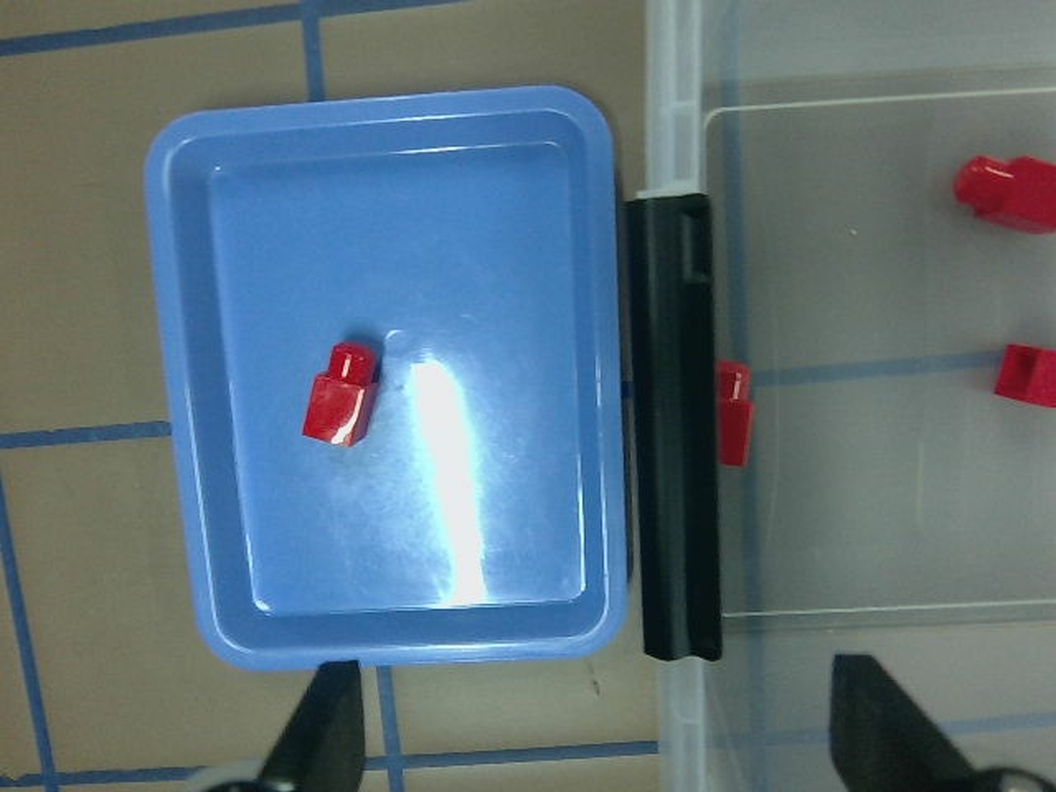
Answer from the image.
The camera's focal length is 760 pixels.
the red block located at (342, 391) span across ... 3 centimeters
viewer distance to the red block located at (342, 391) ... 44 centimeters
the red block located at (342, 391) len ... 6 centimeters
